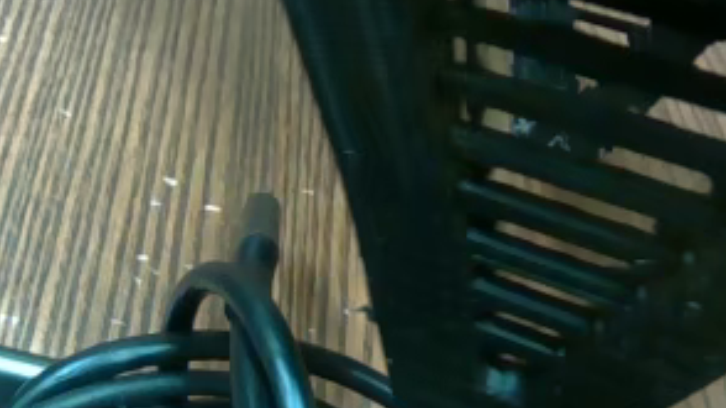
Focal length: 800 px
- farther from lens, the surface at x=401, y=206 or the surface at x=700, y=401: the surface at x=700, y=401
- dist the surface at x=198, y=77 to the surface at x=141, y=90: 1.5 cm
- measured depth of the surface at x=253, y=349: 10.0 cm
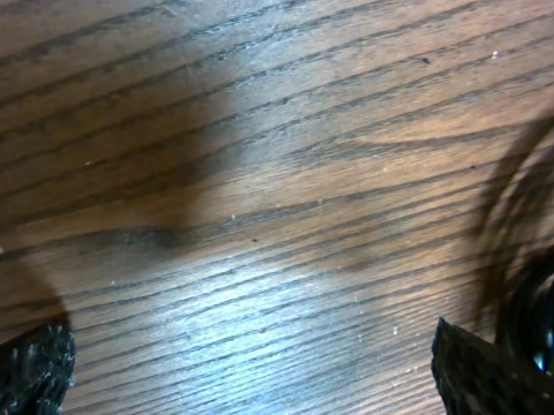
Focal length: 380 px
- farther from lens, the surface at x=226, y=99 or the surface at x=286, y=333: the surface at x=286, y=333
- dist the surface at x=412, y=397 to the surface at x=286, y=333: 6.2 cm
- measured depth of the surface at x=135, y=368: 10.3 cm
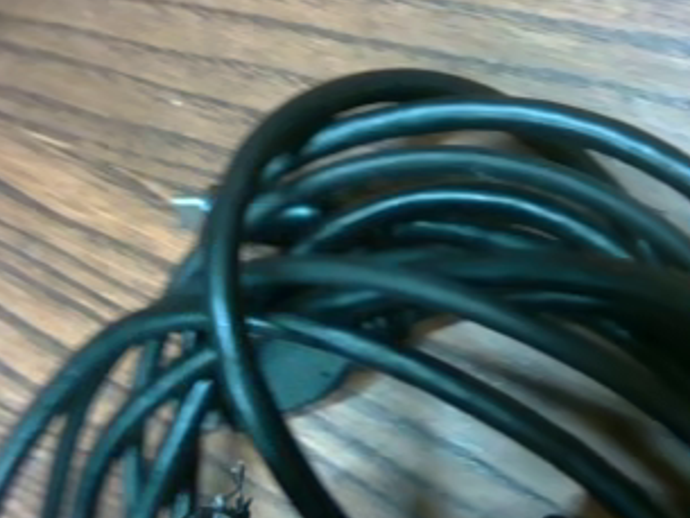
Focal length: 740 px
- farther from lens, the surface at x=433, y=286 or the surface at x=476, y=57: the surface at x=476, y=57
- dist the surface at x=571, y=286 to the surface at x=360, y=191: 3.8 cm
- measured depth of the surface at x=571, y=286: 8.5 cm
